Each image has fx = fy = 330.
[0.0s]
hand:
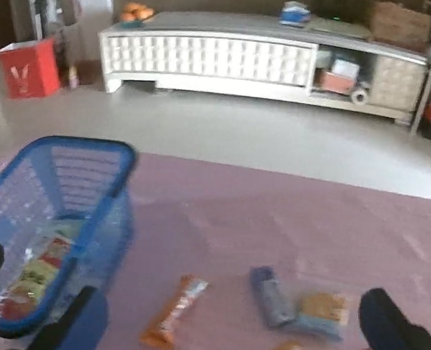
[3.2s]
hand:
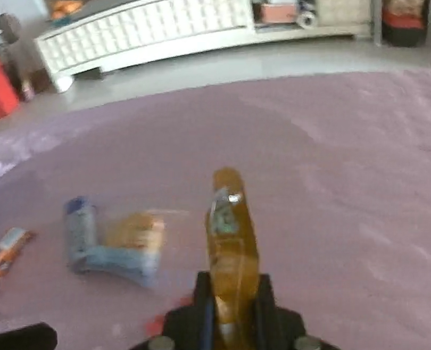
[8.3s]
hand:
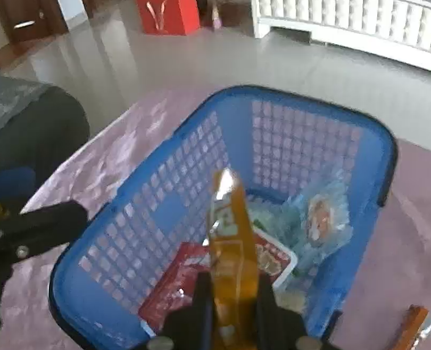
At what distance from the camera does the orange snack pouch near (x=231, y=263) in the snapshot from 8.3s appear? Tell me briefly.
Maybe 4.0 inches.

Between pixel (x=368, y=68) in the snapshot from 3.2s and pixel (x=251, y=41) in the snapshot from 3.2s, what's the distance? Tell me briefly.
About 22.7 inches apart.

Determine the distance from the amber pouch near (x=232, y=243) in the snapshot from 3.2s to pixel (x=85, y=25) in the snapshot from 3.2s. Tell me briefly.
Somewhere around 67.8 inches.

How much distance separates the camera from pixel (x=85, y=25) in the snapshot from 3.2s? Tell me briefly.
Estimated at 57.7 inches.

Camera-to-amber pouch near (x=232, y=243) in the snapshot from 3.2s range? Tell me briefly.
4.1 inches or so.

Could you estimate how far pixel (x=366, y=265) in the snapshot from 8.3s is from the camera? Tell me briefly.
Maybe 11.7 inches.

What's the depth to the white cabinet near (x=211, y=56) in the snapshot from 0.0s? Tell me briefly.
62.9 inches or so.

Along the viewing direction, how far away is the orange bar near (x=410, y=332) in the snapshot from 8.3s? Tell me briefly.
Close to 8.9 inches.

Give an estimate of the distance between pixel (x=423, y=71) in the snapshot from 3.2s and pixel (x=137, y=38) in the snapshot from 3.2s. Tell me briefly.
Straight line: 57.0 inches.

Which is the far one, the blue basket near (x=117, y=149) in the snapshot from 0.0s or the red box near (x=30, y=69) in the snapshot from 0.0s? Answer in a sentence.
It's the red box.

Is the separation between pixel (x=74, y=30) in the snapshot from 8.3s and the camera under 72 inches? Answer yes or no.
No

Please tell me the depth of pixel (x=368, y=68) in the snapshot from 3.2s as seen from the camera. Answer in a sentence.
The depth is 48.2 inches.

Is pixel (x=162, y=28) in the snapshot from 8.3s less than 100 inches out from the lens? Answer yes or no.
Yes

